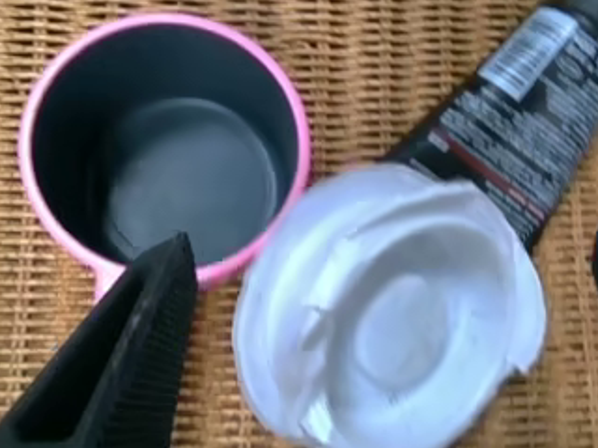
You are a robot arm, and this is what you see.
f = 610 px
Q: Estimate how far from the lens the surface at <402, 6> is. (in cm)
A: 27.8 centimeters
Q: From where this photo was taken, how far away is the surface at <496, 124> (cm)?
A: 23.6 centimeters
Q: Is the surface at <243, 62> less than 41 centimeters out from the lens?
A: Yes
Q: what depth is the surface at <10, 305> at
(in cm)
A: 23.8 centimeters
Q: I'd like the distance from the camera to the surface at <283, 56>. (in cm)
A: 26.8 centimeters
